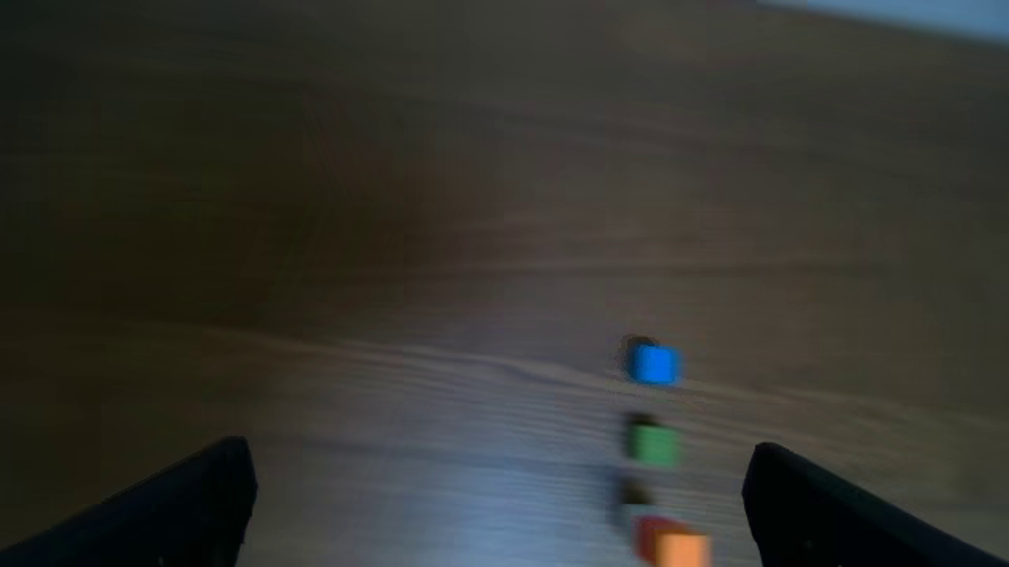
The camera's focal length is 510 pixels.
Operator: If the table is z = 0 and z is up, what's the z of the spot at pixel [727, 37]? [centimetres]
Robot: It's 0.0 cm up.
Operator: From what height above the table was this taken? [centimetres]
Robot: The camera is at 40.7 cm.
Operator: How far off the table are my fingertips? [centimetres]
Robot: I'd estimate 30.6 cm.
